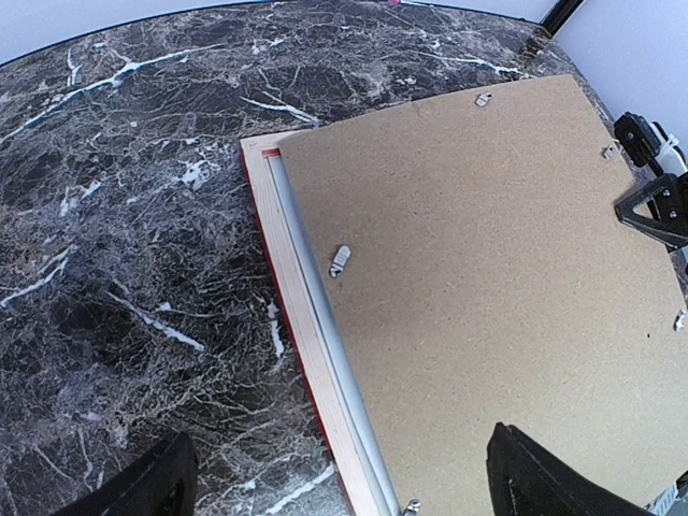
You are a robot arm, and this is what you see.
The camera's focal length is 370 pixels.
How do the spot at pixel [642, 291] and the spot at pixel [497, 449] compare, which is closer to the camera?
the spot at pixel [497, 449]
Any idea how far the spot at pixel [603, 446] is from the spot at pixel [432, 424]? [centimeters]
14.5 centimetres
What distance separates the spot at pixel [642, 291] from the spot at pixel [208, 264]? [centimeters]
35.2 centimetres
